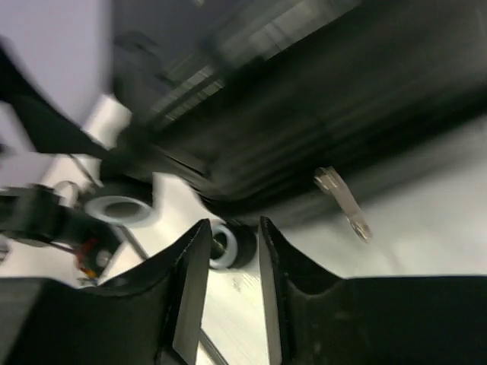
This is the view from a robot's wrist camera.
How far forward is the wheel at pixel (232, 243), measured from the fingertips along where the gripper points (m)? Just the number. 0.075
